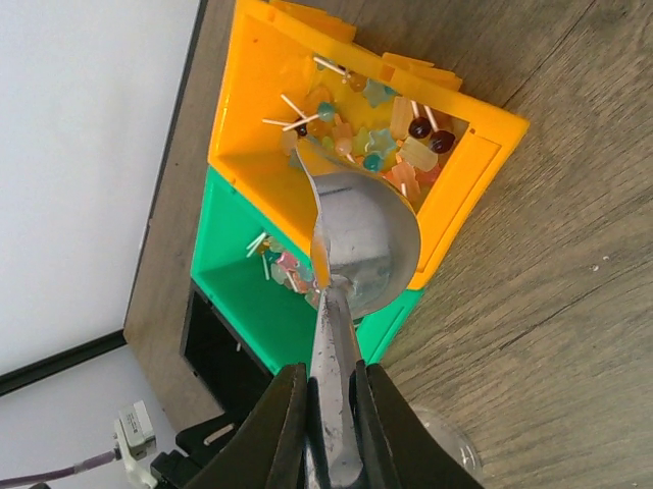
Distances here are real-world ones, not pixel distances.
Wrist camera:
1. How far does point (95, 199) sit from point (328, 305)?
My estimate is 546 mm.
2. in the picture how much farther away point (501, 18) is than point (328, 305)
About 116 mm.
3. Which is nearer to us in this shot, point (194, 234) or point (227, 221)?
That's point (227, 221).
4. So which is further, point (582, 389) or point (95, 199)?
Point (95, 199), by depth.
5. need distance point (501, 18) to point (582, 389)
That's roughly 222 mm.
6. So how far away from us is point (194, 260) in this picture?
The camera is 363 mm from point (194, 260).
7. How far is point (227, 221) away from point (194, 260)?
~50 mm
